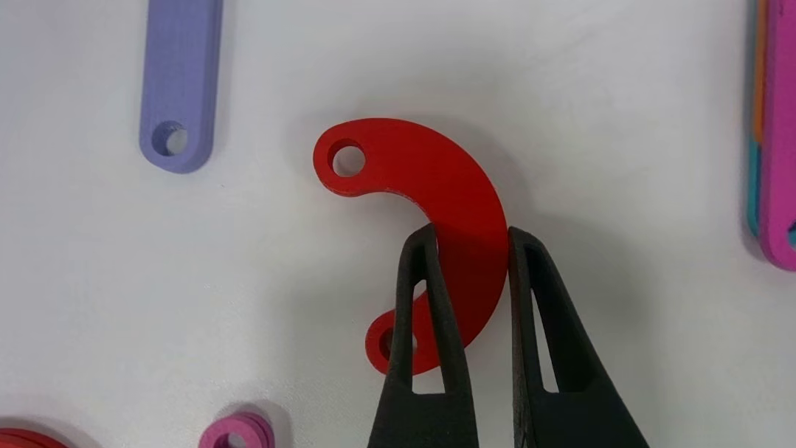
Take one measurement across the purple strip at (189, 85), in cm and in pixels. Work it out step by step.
Actual size ≈ 2.0 cm
Edges: (143, 82), (217, 88)
Size in the image = √((217 - 143)² + (88 - 82)²) = 74 px
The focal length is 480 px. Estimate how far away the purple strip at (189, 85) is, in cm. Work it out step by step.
Depth = focal length · actual size / size in the image = 480 · 2.0 / 74 = 13.0 cm
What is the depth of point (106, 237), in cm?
13.6
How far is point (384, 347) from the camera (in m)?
0.13
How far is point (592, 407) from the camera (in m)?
0.08
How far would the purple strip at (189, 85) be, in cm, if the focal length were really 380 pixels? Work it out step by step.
Depth = focal length · actual size / size in the image = 380 · 2.0 / 74 = 10.3 cm
